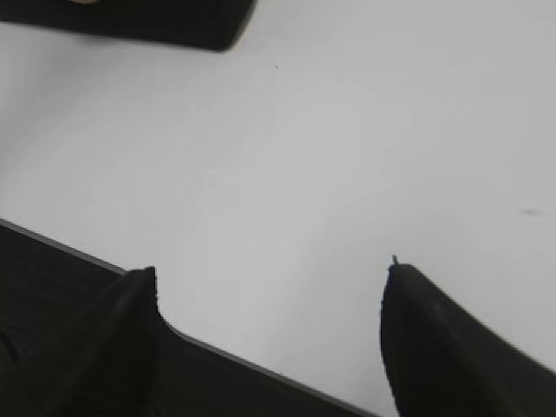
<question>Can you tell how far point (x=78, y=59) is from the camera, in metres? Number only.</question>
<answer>0.395</answer>
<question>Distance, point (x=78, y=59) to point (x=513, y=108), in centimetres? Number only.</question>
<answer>31.9</answer>
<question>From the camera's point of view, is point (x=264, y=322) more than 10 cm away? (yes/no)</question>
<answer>Yes</answer>
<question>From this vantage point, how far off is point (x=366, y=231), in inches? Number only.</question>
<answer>12.4</answer>
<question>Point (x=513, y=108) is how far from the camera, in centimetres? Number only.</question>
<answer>35.9</answer>
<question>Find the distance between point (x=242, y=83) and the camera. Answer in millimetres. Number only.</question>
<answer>373</answer>
